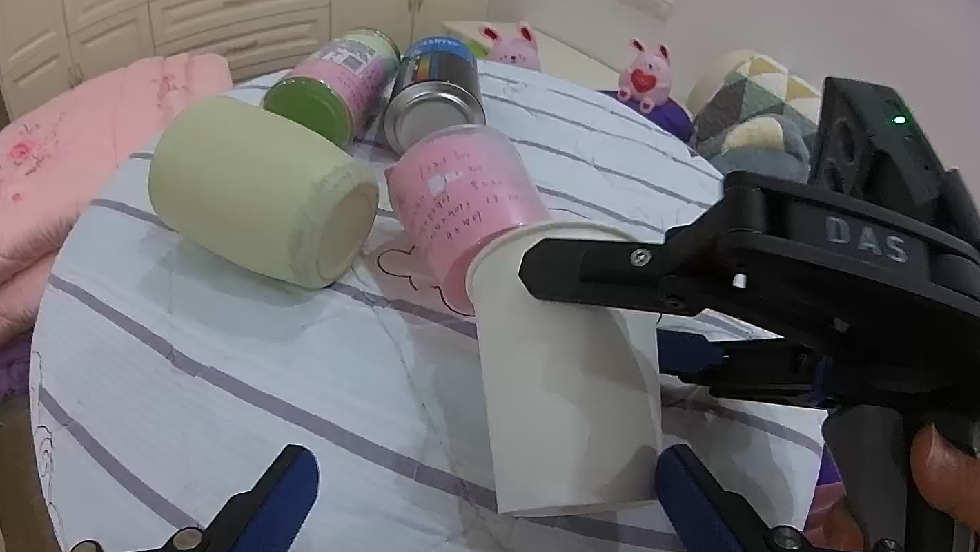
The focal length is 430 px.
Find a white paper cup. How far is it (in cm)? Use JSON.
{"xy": [568, 374], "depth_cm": 11.7}
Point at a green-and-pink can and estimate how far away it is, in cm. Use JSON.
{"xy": [334, 90], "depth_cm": 20.8}
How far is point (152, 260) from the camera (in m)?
0.181
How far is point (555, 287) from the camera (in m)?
0.117
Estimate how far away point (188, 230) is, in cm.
16.1
